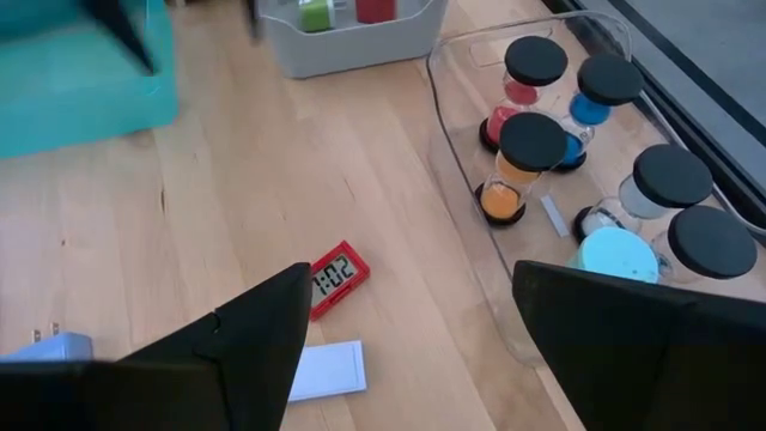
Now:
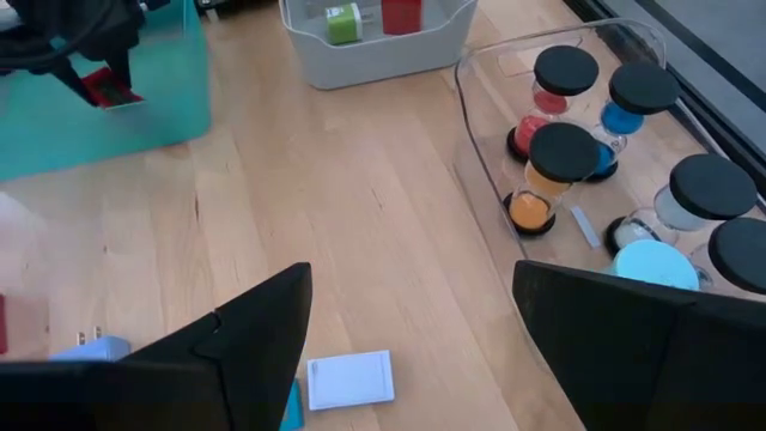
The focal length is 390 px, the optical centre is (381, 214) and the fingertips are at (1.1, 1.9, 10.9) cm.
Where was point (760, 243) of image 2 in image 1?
[716, 230]
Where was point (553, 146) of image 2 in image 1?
[524, 136]
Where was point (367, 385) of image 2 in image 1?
[339, 376]
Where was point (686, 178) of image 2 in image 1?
[649, 168]
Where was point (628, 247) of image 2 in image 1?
[594, 234]
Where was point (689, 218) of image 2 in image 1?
[652, 207]
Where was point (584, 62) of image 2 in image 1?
[554, 53]
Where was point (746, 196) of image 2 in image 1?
[703, 185]
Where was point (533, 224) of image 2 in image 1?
[504, 214]
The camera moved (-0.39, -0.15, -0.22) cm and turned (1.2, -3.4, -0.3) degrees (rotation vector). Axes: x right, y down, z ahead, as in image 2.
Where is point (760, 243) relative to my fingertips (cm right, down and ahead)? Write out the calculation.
Match in image 1: (716, 230)
Lens distortion: small
Corrected for the turn = (716, 230) rotated by (-1.2, 3.4, 0.3) degrees = (759, 241)
Shift in y = 241 - 243 = -2 px, too small to triangulate
Depth by eye: about 22.3 cm
Right of the camera: about 21.9 cm
Down from the camera: about 1.7 cm
Offset = (right, down, depth) - fingertips = (21.9, 1.7, 22.3) - (1.1, 1.9, 10.9) = (20.8, -0.2, 11.4) cm
Is that point where the fingertips would close? no
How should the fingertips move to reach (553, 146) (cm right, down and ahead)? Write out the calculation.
Match in image 1: (524, 136)
Lens distortion: small
Corrected for the turn = (524, 136) rotated by (-1.2, 3.4, 0.3) degrees = (551, 144)
Shift in x = 551 - 553 = -2 px, too small to triangulate
Depth by eye: about 26.1 cm
Right of the camera = (x - centre x) * depth / focal length = (553 - 381) * 26.1 / 390 = 11.5 cm
Down from the camera = (y - centre y) * depth / focal length = (146 - 214) * 26.1 / 390 = -4.6 cm
Offset = (right, down, depth) - fingertips = (11.5, -4.6, 26.1) - (1.1, 1.9, 10.9) = (10.4, -6.5, 15.2) cm
Is that point where the fingertips would close? no
